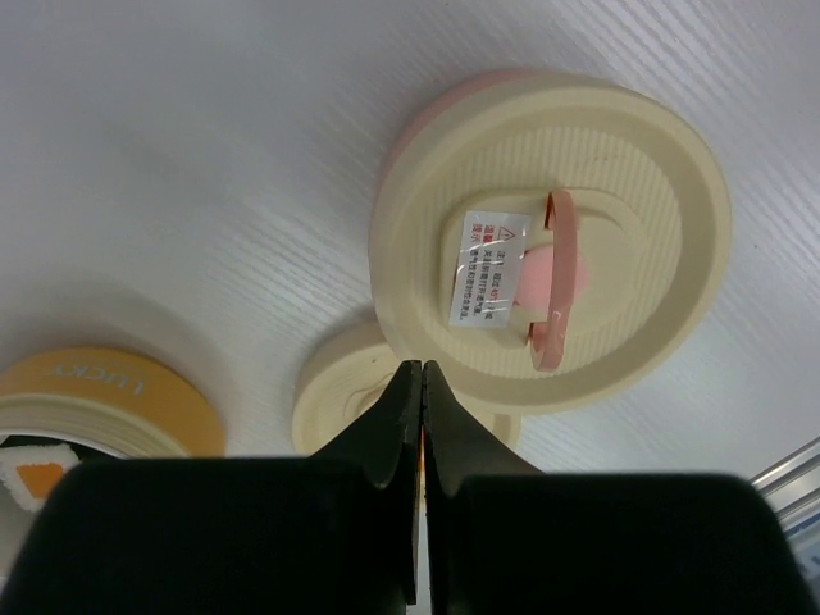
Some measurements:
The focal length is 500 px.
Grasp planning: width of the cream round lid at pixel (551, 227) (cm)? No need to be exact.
To grasp the cream round lid at pixel (551, 227), the gripper must open about 12 cm.
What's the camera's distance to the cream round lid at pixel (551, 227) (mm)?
In this image, the depth of the cream round lid at pixel (551, 227) is roughly 152 mm.
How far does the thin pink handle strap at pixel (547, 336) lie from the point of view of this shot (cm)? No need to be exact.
The distance from the camera to the thin pink handle strap at pixel (547, 336) is 16 cm.
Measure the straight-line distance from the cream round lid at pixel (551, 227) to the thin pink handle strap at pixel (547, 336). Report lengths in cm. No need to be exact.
The distance from the cream round lid at pixel (551, 227) to the thin pink handle strap at pixel (547, 336) is 4 cm.
